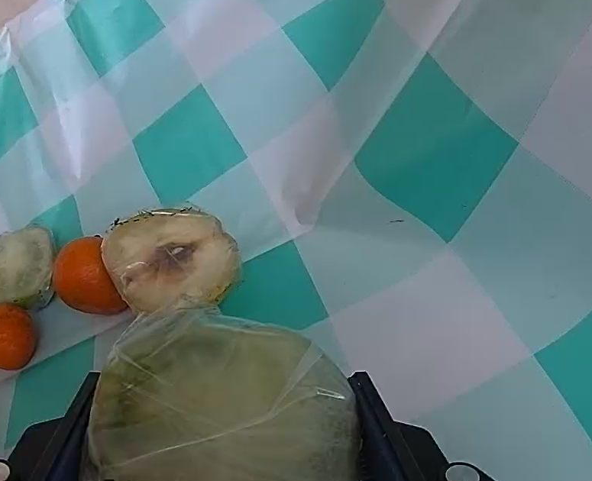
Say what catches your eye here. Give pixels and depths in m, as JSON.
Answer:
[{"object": "fruit group", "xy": [86, 279], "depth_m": 0.215}, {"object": "tablecloth", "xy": [567, 142], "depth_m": 0.124}]

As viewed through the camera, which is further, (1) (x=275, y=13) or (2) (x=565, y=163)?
(1) (x=275, y=13)

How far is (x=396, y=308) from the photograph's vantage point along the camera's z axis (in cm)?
17.7

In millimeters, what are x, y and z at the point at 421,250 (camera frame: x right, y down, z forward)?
(51, 3, 187)

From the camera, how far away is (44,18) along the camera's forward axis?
0.900 feet

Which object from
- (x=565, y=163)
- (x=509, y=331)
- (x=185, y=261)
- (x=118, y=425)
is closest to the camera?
(x=118, y=425)

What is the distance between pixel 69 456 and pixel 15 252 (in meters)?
0.225

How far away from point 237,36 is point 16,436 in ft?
0.842

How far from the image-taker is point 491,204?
156 mm

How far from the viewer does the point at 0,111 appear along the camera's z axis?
0.285 metres

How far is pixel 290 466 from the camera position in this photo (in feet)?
0.273

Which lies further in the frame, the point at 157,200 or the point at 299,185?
the point at 157,200

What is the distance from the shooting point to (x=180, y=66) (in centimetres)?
27.4

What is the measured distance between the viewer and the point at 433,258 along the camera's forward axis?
0.183 meters

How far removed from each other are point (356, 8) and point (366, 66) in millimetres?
50

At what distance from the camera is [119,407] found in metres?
0.085

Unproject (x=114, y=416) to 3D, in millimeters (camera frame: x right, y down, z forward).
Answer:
(-35, 35, 83)

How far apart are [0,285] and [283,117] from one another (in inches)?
7.65
